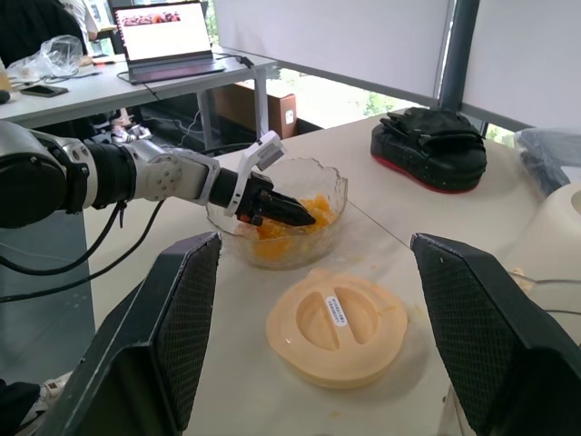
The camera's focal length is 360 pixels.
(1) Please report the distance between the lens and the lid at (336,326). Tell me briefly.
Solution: Around 342 mm.
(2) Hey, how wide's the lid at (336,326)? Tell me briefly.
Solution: Roughly 123 mm.
